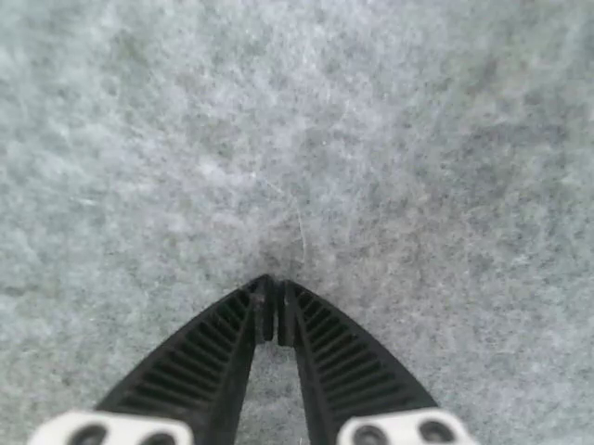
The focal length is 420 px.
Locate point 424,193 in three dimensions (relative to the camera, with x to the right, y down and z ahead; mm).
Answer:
(32, -8, 115)

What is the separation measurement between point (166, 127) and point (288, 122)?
0.099 feet

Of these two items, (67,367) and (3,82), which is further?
(67,367)

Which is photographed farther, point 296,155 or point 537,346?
point 537,346

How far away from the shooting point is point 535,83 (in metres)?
0.109

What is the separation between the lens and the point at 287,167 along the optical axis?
0.110 metres

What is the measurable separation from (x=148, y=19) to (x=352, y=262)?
0.080m

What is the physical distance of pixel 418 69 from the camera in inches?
4.18

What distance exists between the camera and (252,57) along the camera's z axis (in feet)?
0.337

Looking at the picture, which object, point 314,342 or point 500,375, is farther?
point 500,375

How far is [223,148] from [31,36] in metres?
0.050

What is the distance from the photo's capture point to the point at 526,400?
0.137 m

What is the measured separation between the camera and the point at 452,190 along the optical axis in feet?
0.378

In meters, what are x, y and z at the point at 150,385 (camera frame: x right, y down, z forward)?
(-0.030, 0.032, 0.082)

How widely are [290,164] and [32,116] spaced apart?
0.063 meters

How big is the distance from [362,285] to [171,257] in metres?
0.054

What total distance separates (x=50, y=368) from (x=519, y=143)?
5.69 inches

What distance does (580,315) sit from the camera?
13.0 centimetres

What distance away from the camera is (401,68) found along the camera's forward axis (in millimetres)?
106

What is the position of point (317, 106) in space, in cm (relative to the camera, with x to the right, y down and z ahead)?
(0.3, -3.0, 10.7)

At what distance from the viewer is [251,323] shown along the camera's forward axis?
0.105 metres
